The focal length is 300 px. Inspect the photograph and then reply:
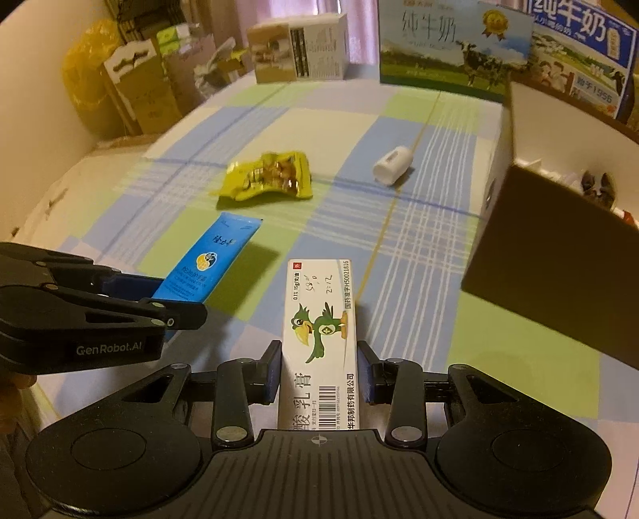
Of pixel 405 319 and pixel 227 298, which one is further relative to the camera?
pixel 227 298

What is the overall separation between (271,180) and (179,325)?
0.651ft

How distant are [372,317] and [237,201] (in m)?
0.191

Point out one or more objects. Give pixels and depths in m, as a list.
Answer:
- white ointment box (321,331): 0.139 m

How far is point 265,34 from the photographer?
421 mm

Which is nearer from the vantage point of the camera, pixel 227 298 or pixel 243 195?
pixel 227 298

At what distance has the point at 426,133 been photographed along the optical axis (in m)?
0.355

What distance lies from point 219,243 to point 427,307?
16.5 centimetres

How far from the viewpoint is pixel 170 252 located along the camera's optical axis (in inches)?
10.80

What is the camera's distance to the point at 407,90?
1.476 ft

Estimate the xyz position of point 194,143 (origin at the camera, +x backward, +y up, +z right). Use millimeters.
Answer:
(-404, 208, -195)

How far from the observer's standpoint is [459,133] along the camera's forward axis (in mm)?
354

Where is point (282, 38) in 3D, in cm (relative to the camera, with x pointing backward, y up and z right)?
(-42.6, 44.6, -7.0)

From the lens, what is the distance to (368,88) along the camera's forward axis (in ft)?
1.510

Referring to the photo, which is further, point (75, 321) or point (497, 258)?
point (497, 258)

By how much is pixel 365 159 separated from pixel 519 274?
0.736 feet

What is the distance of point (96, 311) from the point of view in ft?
0.318

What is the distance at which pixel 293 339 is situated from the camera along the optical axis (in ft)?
0.450
